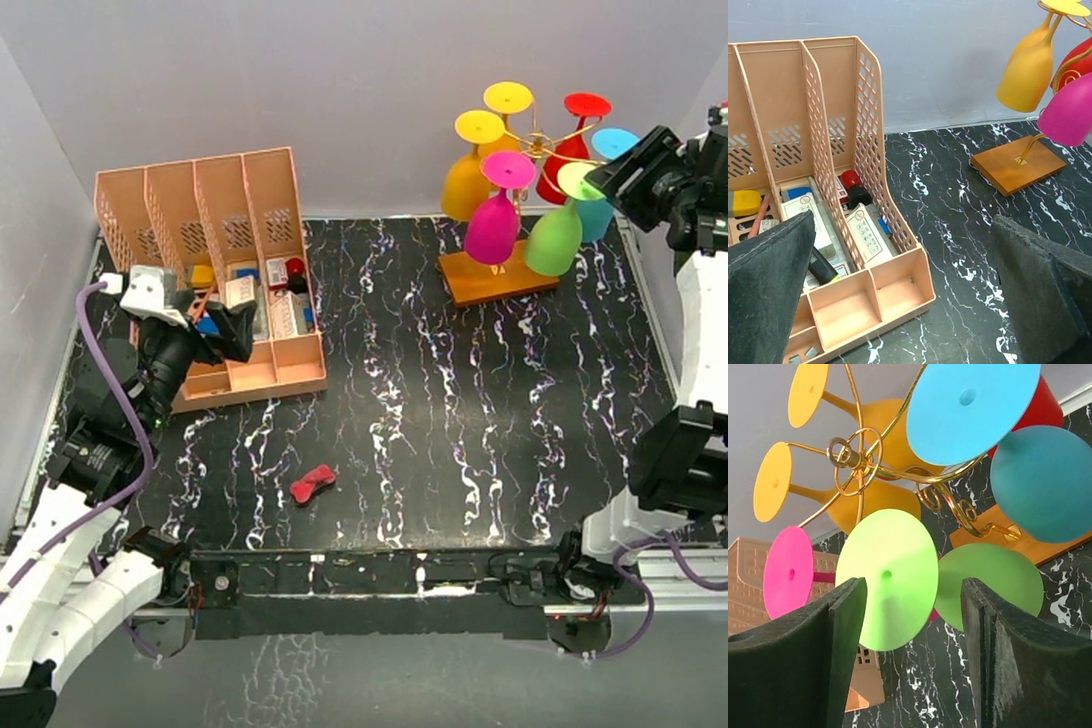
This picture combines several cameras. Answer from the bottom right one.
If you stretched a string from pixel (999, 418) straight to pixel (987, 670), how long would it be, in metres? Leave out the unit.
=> 0.104
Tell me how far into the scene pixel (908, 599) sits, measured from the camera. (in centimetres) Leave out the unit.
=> 15.0
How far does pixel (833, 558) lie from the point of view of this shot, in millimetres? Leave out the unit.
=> 667
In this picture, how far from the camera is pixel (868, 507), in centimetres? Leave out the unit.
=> 32.2
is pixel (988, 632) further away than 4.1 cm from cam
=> Yes
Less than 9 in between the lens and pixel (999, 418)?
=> Yes
